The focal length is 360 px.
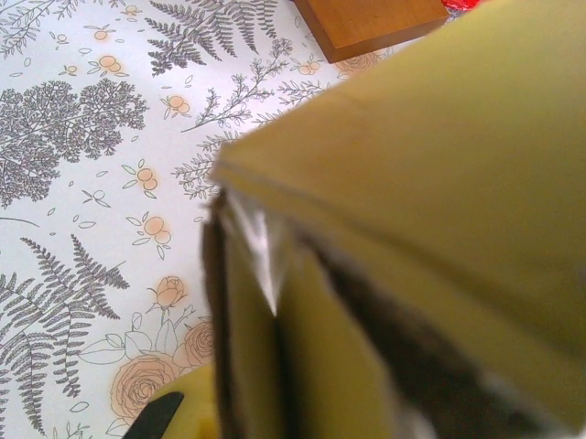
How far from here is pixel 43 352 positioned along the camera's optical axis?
0.666ft

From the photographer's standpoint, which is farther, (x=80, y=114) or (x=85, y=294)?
(x=80, y=114)

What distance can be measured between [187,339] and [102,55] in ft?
0.711

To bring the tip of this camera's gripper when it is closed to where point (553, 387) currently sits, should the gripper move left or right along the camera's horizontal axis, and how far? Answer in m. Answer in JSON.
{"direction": "right", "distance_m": 0.096}

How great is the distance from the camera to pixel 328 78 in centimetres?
29.2

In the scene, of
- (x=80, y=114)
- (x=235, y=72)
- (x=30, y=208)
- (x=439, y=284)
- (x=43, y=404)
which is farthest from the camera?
(x=235, y=72)

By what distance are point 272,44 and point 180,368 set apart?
0.252 metres

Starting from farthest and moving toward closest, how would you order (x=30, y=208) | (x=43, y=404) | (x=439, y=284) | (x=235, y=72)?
(x=235, y=72) → (x=30, y=208) → (x=43, y=404) → (x=439, y=284)

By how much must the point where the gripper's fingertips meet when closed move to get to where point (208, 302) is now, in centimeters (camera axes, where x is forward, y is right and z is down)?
(12.9, -5.7, 1.7)

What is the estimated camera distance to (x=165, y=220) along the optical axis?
237 millimetres

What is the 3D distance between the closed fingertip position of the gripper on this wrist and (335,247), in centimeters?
6.5

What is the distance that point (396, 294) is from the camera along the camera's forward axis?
0.144m

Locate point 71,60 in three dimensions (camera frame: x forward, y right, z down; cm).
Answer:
(25.8, -16.4, -11.7)

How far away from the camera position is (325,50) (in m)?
0.295

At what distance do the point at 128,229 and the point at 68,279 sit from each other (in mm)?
46

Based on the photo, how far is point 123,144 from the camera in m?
0.247

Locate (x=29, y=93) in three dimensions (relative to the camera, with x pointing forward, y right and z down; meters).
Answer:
(0.246, -0.185, -0.088)

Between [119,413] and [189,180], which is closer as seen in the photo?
[119,413]

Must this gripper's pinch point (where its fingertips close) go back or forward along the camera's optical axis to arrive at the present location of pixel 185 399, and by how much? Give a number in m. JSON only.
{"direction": "back", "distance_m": 0.032}

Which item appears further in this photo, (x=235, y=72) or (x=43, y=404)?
(x=235, y=72)

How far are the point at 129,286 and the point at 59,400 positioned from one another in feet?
0.230

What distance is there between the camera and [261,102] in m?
0.275

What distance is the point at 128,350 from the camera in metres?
0.211

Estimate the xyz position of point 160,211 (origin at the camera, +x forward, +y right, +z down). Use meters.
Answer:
(0.238, -0.090, -0.006)

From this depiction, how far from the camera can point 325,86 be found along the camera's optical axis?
290mm

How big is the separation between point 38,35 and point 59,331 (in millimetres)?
214

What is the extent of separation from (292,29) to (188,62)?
0.307ft
